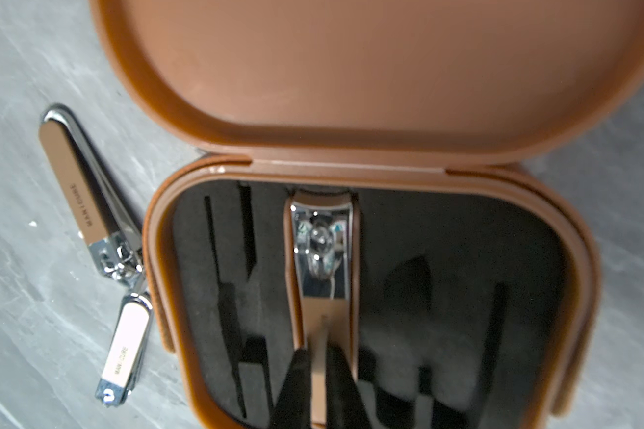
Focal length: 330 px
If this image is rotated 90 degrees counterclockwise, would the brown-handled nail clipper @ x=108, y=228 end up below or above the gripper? below
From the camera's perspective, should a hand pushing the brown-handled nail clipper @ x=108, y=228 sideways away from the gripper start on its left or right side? right
